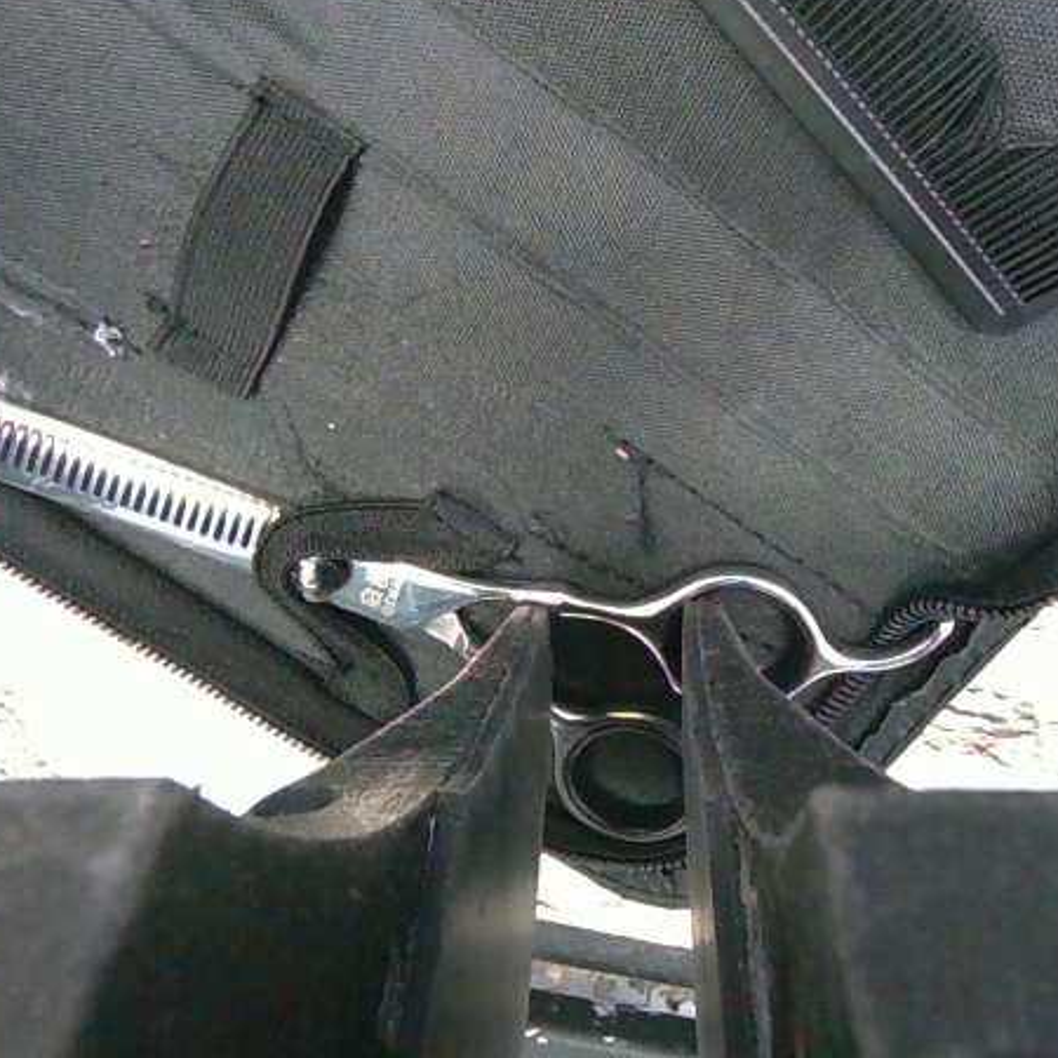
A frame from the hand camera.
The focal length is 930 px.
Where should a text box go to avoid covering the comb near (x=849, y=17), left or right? Left
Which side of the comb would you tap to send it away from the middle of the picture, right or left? Left
